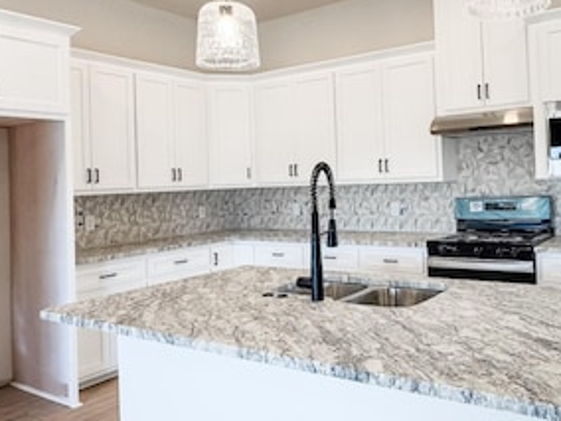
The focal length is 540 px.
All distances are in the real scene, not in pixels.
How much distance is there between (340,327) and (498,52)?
2617 millimetres

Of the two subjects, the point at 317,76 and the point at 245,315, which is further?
the point at 317,76

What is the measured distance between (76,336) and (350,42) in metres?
3.16

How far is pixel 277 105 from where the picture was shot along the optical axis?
15.9 ft

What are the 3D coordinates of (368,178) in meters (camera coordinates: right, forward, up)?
(0.74, 4.27, 0.27)

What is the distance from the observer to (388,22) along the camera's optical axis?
4480mm

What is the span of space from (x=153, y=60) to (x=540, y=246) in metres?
3.70

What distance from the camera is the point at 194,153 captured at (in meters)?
4.85

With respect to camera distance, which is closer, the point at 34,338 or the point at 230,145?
the point at 34,338

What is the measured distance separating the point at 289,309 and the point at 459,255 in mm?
1885

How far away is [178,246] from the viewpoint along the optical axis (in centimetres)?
446

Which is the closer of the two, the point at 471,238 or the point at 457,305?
the point at 457,305

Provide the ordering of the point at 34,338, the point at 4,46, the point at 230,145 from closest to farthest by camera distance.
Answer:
the point at 4,46 → the point at 34,338 → the point at 230,145

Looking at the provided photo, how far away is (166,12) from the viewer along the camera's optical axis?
5.16 meters

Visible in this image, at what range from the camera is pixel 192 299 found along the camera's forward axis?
2245 mm

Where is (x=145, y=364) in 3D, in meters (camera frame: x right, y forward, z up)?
(-0.53, 2.45, -0.63)

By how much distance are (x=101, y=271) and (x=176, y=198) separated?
1290 mm

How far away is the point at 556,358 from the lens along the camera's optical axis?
1.27 metres

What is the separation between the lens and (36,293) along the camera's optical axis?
4.07 metres

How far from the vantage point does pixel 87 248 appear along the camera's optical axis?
4.50 m

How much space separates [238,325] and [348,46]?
359 cm

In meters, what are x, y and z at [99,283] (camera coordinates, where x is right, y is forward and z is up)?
(-1.18, 4.02, -0.47)

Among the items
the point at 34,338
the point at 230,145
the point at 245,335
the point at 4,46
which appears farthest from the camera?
the point at 230,145
